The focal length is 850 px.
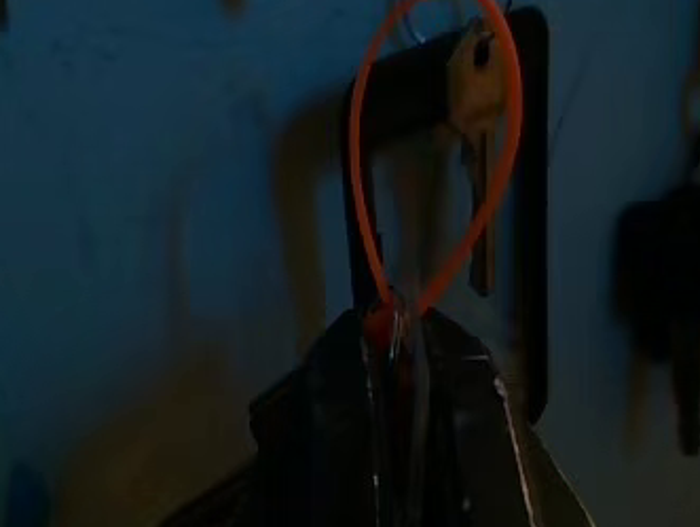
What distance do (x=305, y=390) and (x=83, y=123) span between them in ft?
0.225

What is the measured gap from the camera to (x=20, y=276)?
137 millimetres

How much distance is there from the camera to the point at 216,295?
0.159 meters

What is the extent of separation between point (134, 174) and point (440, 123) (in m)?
0.057

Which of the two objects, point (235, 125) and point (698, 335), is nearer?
point (235, 125)

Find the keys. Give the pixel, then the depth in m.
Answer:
[481,92], 0.157 m

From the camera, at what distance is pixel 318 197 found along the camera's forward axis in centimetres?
16.2

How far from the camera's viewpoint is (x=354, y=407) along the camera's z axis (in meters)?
0.085

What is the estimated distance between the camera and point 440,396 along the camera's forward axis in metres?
0.089

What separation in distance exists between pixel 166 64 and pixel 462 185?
73 millimetres

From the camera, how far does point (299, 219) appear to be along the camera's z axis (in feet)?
0.529

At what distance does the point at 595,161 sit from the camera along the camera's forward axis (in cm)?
20.4

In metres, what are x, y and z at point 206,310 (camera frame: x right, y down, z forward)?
(-0.027, 0.009, 0.158)

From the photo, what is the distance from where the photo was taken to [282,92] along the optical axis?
0.149 metres

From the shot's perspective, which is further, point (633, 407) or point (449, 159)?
point (633, 407)

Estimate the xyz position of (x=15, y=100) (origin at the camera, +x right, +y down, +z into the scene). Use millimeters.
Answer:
(-51, -25, 125)
